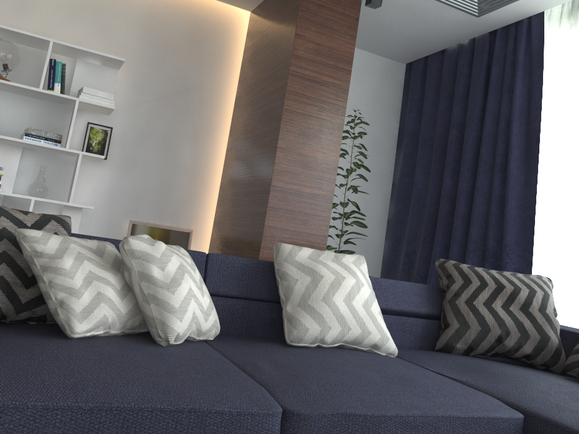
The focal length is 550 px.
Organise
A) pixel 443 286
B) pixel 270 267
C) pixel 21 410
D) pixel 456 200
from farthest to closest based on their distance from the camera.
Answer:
pixel 456 200 > pixel 443 286 > pixel 270 267 > pixel 21 410

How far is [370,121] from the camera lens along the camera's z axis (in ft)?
16.2

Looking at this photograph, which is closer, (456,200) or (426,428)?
(426,428)

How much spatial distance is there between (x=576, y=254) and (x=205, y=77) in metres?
2.98

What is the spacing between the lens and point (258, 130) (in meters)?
3.77

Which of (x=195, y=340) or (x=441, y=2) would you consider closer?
(x=195, y=340)

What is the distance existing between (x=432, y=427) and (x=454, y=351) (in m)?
1.05

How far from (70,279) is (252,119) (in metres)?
2.43

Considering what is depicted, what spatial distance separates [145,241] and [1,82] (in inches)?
92.5

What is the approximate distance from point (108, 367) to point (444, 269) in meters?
1.86

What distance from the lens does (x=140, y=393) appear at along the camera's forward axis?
1.29 meters

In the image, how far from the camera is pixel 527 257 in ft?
11.8

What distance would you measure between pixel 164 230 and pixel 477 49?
9.37 ft

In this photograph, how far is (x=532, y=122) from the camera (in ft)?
12.1

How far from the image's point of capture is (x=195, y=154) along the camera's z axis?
438 centimetres

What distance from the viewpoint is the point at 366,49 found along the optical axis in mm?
4863

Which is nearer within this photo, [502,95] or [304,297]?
[304,297]

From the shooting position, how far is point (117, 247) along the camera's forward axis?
6.90 feet

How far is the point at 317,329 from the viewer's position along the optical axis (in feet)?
6.93

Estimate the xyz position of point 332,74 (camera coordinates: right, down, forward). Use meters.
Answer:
(0.29, -0.95, 3.58)

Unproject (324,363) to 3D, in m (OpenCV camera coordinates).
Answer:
(0.11, 0.48, 1.87)

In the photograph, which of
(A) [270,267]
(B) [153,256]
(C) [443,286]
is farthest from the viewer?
(C) [443,286]

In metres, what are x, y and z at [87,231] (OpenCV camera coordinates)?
(-1.48, 0.10, 4.06)
